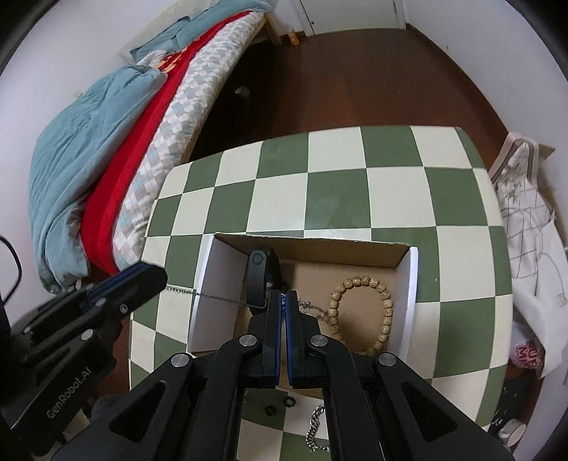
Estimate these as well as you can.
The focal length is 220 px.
How much more depth does the surface at (133,123) have than the surface at (163,279)?
A. 0.378 metres
B. 0.081 metres
C. 0.038 metres
D. 0.175 metres
A.
How much more depth does the surface at (374,87) have than the surface at (225,179)?
A. 0.527 metres
B. 0.971 metres
A.
Along the viewing direction, how far away is the surface at (369,140)?
A. 0.074 metres
B. 0.256 metres
C. 0.039 metres
D. 0.137 metres
B.
Estimate depth: the surface at (243,324).
A. 0.140 metres
B. 0.238 metres
B.
